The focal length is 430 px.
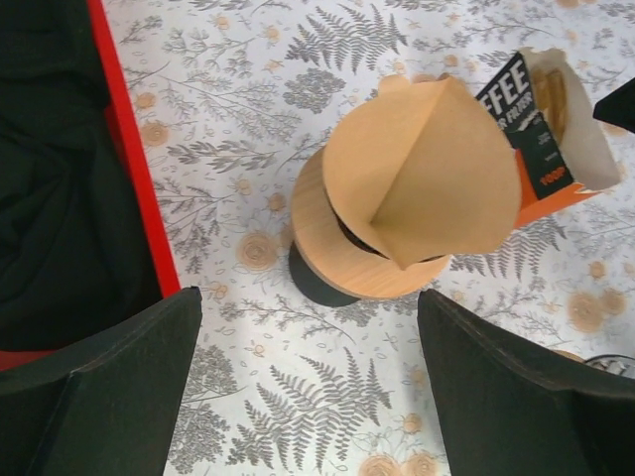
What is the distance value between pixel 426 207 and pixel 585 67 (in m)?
0.475

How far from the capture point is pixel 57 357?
86 millimetres

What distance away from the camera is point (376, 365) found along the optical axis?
409 millimetres

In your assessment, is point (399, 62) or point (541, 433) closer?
point (541, 433)

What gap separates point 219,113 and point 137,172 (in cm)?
14.4

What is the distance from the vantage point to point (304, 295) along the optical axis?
41.5 cm

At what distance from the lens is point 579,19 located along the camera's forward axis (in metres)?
0.601

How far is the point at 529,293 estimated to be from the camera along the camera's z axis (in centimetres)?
46.3

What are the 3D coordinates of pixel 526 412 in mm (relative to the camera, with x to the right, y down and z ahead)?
(37, 31, 75)

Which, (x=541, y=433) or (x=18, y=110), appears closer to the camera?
(x=541, y=433)

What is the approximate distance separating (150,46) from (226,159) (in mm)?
155

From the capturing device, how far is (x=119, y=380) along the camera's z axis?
0.286 feet

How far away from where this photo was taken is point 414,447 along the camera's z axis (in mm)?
394

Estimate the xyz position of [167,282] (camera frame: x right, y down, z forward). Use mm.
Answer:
(-112, 33, 317)

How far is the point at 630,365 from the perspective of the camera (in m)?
0.279

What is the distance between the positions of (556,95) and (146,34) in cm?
42.4

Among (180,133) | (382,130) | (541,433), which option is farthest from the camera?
(180,133)

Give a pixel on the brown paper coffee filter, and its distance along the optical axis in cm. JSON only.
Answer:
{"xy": [420, 169], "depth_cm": 27.0}
